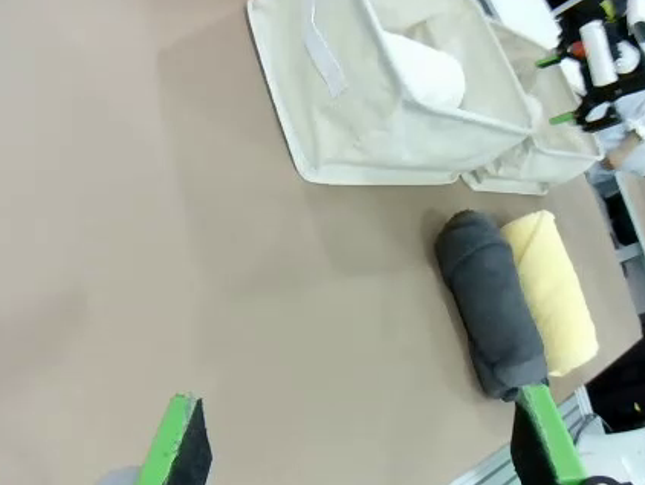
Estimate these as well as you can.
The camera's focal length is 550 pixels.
* **the surface at <23, 244> distance from the surface at <234, 237> (cm):** 17
* **the surface at <301, 187> ↔ the surface at <398, 210> distance (cm):** 14
* **spatial distance the surface at <262, 332> to the surface at <390, 195> (cm):** 25
* **the surface at <23, 244> z distance from camera (cm):** 32
* **the surface at <234, 237> range from camera (cm):** 43
* **depth offset the surface at <390, 195> relative to the surface at <301, 187> (cm):** 9
* **range to the surface at <268, 389> (cm):** 40
* **measured depth of the surface at <398, 210> (cm):** 60
